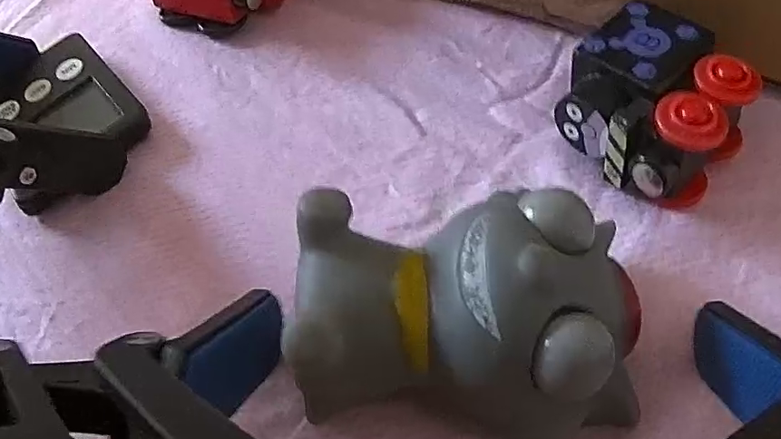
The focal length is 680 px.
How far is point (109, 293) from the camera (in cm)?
15.6
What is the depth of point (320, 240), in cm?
12.0
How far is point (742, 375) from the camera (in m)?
0.12
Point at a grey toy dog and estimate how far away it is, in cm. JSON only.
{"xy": [463, 323], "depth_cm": 11.3}
